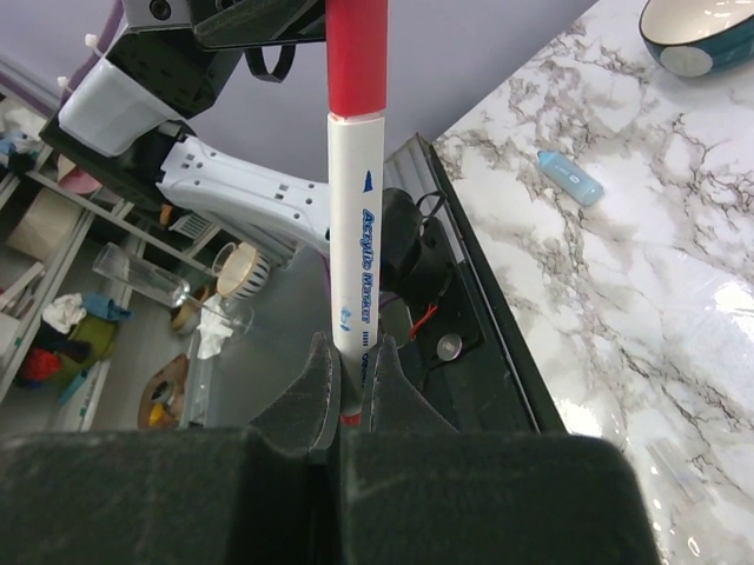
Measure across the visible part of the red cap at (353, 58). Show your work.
True size ≈ 1.2 cm
Opposite edges: (328, 58), (387, 58)
Size in pixels = 387 − 328 = 59 px
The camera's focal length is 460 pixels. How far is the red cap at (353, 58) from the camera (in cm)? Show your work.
Distance from the camera = focal length × true size / size in pixels = 460 × 1.2 / 59 = 9.4 cm
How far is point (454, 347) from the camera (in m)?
0.463
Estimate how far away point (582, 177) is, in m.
0.447
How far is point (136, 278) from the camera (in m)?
0.689
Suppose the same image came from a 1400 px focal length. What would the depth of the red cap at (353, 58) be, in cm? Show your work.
Distance from the camera = focal length × true size / size in pixels = 1400 × 1.2 / 59 = 28.5 cm
